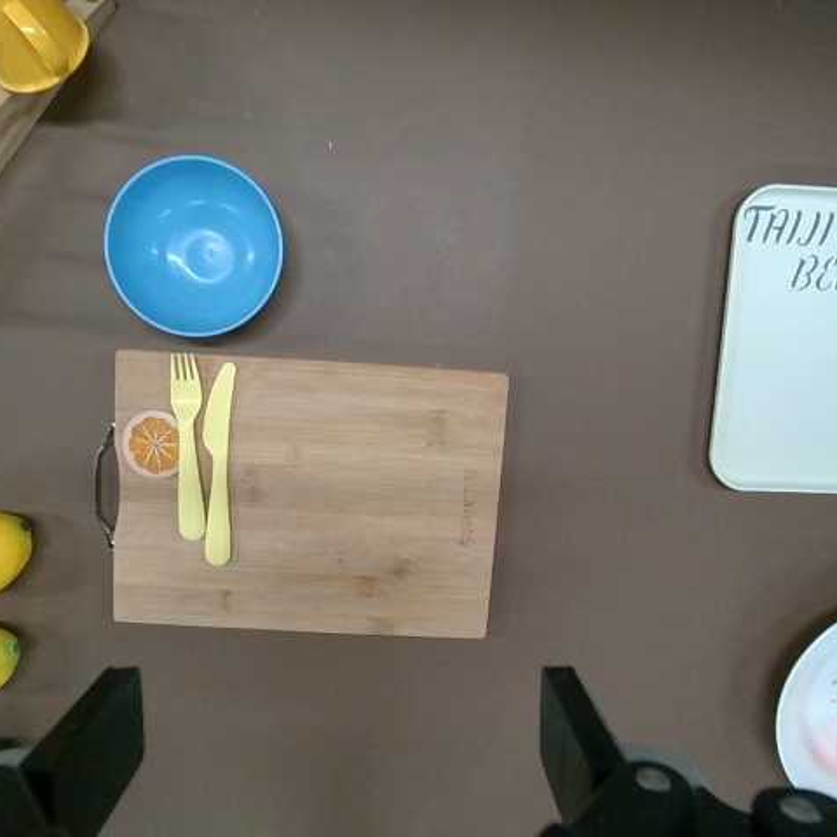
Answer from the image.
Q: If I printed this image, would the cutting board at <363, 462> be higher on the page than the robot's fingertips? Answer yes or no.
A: yes
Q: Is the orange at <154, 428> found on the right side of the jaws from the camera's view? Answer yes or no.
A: no
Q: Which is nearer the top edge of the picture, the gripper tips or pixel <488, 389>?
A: pixel <488, 389>
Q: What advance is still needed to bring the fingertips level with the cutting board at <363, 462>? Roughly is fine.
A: around 42 cm
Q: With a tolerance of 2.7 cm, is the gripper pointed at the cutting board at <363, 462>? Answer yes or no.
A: yes
